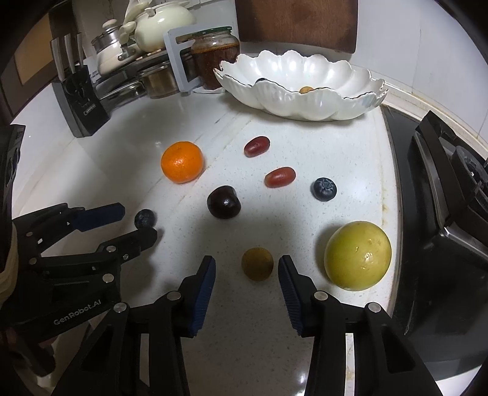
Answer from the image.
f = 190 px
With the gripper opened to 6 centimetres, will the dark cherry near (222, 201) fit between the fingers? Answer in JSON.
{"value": true}
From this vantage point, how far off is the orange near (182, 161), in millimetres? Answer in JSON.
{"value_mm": 169}
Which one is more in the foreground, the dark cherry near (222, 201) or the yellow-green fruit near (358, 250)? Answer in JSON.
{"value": "yellow-green fruit"}
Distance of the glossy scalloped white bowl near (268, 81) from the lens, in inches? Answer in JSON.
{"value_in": 6.4}
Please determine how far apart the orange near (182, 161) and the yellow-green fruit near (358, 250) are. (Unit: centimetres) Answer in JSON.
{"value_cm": 16.3}
